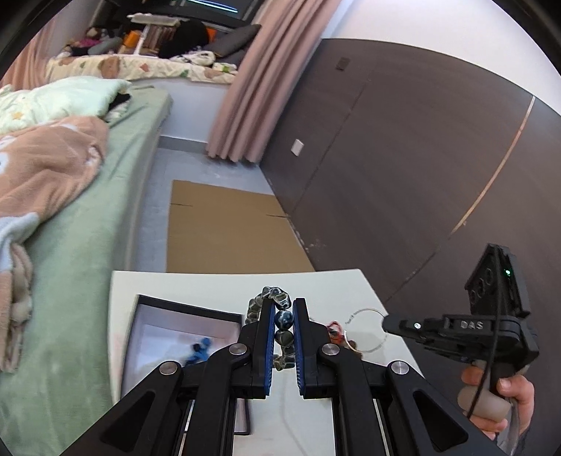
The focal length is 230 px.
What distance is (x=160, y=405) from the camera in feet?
0.144

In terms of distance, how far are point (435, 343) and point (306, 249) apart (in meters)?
0.988

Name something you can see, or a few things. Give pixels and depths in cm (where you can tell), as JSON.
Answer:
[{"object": "dark bead bracelet", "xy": [283, 318]}, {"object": "dark wood wall", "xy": [409, 175], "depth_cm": 69.9}, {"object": "black box", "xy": [185, 340], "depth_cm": 20.2}, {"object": "white table", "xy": [317, 285], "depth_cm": 36.2}]

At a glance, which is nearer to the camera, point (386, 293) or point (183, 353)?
point (183, 353)

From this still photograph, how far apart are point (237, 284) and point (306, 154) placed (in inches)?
43.06

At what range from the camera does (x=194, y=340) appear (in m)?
0.207

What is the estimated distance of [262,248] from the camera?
105.5 cm

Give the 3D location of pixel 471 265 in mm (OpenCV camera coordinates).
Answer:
(557, 96, 479)

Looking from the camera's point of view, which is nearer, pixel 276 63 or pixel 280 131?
pixel 276 63

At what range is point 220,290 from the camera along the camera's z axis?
0.279 metres

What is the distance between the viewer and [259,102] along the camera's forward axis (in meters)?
1.316

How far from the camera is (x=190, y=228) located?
0.959 metres

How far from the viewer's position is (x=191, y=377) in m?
0.063

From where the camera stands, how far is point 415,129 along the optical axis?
67.3 cm

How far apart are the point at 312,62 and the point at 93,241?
1.641 metres

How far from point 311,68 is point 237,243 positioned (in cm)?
128.5

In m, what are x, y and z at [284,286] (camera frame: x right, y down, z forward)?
(0.005, 0.087, 0.331)

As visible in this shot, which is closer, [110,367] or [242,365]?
[242,365]
